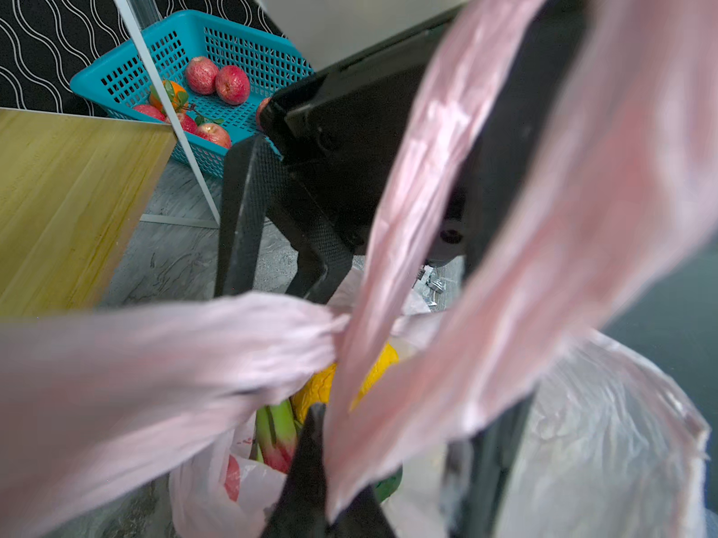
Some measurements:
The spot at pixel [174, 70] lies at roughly 50.5 cm from the camera.
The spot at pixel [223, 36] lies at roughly 49.5 cm from the camera.
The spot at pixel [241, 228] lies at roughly 9.0 cm from the camera.
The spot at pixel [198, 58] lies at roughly 50.2 cm from the camera.
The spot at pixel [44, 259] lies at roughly 20.1 cm from the camera.
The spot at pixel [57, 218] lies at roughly 21.7 cm from the camera.
